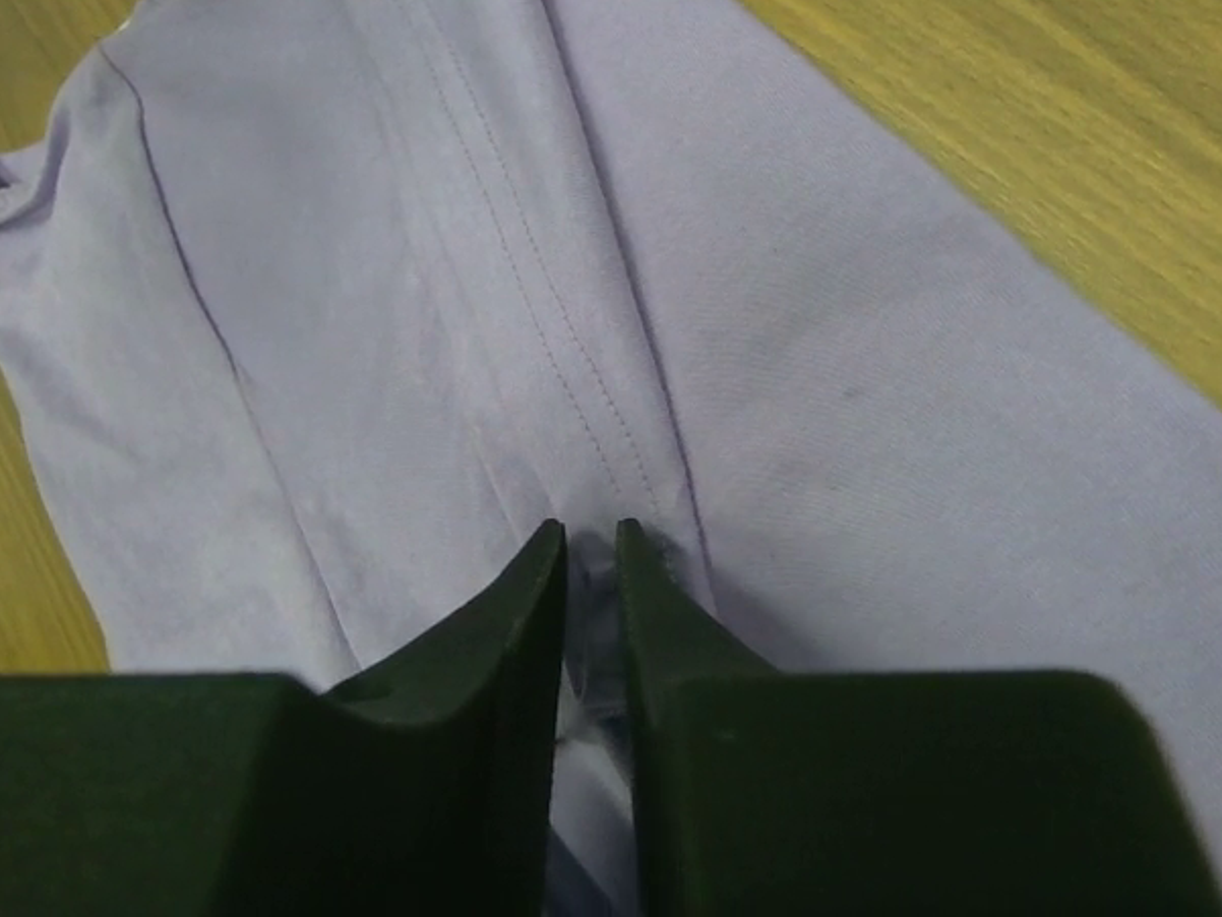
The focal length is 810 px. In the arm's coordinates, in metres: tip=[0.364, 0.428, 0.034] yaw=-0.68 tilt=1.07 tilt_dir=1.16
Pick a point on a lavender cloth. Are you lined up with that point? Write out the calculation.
Lavender cloth: at (371, 247)
Going straight down, the gripper lands at: (603, 538)
Gap right in the picture ~ -0.061 m
Gap up in the picture ~ 0.069 m
Picture right, in the arm's axes = (cos(yaw), sin(yaw)) = (cos(-0.68), sin(-0.68)) = (0.778, -0.629)
Picture up, in the arm's axes = (-sin(yaw), cos(yaw)) = (0.629, 0.778)
Move = gap right * picture right + gap up * picture up = -0.061 * (0.778, -0.629) + 0.069 * (0.629, 0.778) = (-0.004, 0.092) m
New position = tip + move = (0.364, 0.428) + (-0.004, 0.092) = (0.360, 0.520) m
Distance to move = sqrt((-0.004)**2 + 0.092**2) = 0.092 m
Lined up (within 0.02 m)? 0.092 >= 0.02, so no
